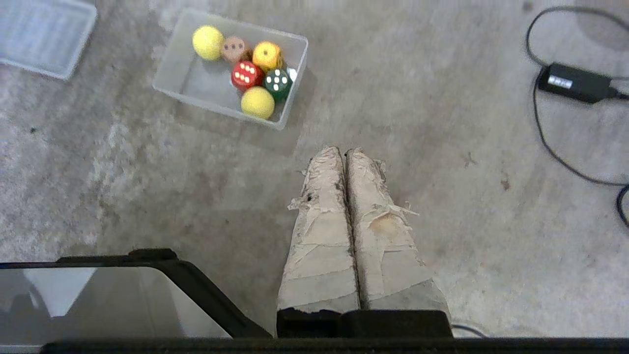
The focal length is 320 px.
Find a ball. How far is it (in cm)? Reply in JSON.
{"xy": [208, 43], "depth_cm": 62.7}
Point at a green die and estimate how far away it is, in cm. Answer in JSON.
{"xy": [277, 84], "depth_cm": 60.9}
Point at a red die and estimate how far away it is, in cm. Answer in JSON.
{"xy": [244, 74], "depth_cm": 61.7}
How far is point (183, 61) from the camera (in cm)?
68.1
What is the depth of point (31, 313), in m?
0.378
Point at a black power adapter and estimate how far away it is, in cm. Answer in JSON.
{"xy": [573, 83], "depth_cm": 59.8}
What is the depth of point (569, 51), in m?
0.642
